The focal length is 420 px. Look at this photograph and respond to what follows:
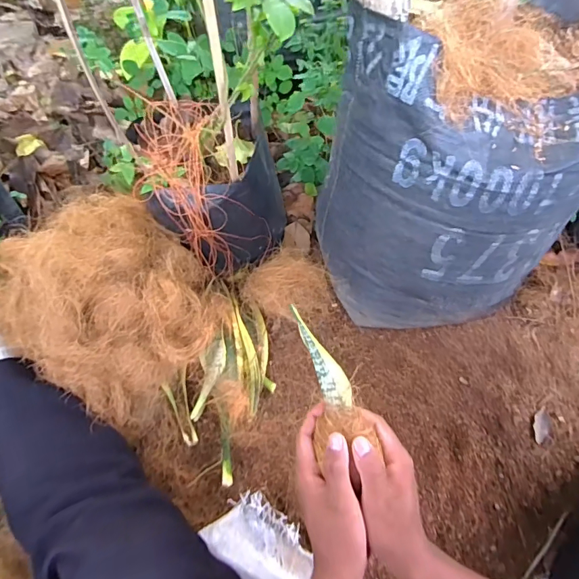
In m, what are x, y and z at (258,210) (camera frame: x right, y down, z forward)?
(-0.048, -0.124, 0.662)

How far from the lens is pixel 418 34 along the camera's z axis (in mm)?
433

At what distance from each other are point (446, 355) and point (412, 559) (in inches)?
14.56

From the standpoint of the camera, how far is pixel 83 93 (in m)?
0.915

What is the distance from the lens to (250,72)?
1.837ft

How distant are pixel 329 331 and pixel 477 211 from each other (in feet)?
1.013

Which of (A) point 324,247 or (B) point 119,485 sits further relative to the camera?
(A) point 324,247

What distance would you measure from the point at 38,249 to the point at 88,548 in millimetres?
346

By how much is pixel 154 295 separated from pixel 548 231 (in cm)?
53.2

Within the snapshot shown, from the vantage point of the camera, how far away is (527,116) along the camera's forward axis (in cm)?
48.2

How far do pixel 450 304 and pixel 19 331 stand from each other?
612 millimetres

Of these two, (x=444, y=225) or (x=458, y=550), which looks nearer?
(x=444, y=225)

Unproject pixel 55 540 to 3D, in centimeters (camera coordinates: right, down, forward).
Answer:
(-24.6, 26.4, 44.6)

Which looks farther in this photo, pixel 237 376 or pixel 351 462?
pixel 237 376

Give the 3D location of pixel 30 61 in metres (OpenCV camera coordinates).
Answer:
(-0.604, -0.530, 0.987)

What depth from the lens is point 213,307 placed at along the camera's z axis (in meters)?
0.660

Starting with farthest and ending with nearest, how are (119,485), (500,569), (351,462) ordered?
(500,569), (119,485), (351,462)

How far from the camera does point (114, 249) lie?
603 mm

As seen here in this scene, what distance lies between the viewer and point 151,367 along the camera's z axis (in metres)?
0.594

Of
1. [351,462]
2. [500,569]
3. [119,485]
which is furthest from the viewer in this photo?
[500,569]

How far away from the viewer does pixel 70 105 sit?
2.982 ft

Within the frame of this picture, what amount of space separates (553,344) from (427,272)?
10.69 inches

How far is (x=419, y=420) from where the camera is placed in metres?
0.652
